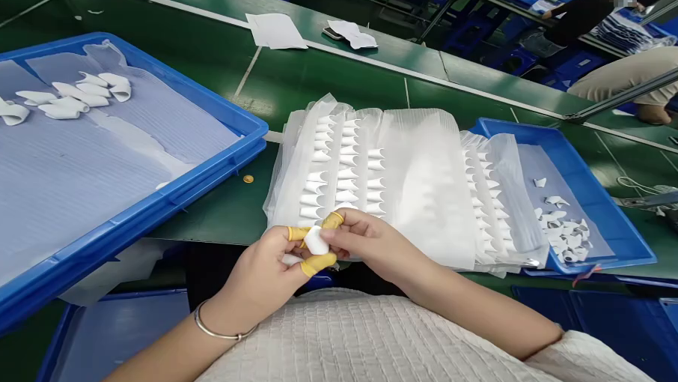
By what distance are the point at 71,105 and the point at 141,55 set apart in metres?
0.159

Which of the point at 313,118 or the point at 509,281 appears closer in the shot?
the point at 313,118

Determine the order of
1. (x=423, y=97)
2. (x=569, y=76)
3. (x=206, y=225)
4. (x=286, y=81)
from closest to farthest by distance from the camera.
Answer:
(x=206, y=225), (x=286, y=81), (x=423, y=97), (x=569, y=76)

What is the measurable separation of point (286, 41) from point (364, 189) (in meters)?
0.735

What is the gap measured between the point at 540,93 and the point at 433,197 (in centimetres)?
148.6

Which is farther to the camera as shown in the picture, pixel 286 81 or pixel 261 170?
pixel 286 81

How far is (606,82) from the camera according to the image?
1.474 meters

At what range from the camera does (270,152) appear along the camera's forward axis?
49.4 centimetres

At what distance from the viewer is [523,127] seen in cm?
79.4

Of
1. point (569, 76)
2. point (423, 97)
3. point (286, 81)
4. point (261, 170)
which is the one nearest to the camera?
point (261, 170)

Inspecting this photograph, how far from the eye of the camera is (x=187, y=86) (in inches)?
14.93

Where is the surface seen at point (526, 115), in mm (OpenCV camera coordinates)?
(813, -443, 1053)

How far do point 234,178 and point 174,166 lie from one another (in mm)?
111

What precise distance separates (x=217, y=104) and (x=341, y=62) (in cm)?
58.5

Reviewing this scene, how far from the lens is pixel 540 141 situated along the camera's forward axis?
0.861 meters

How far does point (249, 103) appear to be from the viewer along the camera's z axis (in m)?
0.562

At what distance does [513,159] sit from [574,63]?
12.202 ft

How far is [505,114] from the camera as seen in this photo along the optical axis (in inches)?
38.72

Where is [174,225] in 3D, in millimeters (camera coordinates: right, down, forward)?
(-296, 82, 404)

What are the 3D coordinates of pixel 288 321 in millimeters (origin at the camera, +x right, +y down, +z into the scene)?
(-54, 179, 250)

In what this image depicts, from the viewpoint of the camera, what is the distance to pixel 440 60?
988 millimetres

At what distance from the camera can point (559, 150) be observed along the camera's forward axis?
852 mm

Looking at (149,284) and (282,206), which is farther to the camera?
(149,284)
